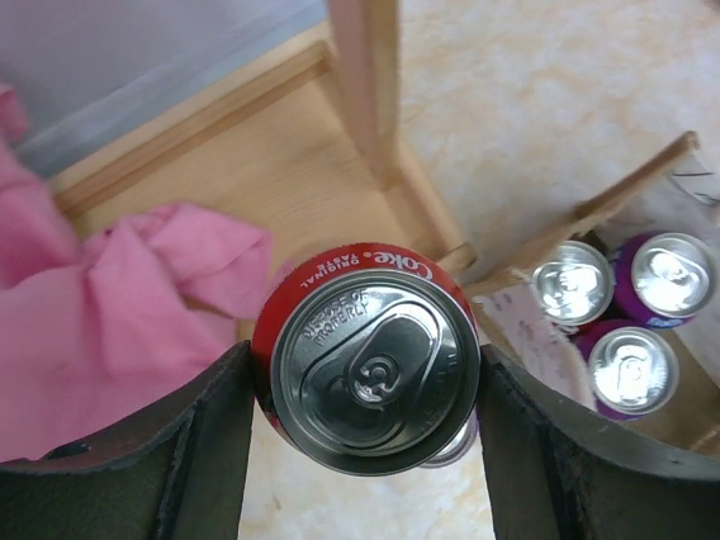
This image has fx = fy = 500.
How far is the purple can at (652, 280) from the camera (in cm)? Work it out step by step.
True span ≈ 6.1 cm
Endpoints: (615, 280), (716, 280)
Apparent span = 716 - 615 = 101 px
Depth = focal length * true span / apparent span = 500 * 6.1 / 101 = 30.2 cm
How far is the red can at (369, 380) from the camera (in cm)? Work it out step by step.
True span ≈ 6.0 cm
Endpoints: (353, 245), (380, 474)
Apparent span = sqrt((380 - 353)^2 + (474 - 245)^2) = 231 px
Depth = focal length * true span / apparent span = 500 * 6.0 / 231 = 13.0 cm
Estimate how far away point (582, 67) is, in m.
0.442
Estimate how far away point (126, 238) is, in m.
0.383
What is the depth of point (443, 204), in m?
0.386
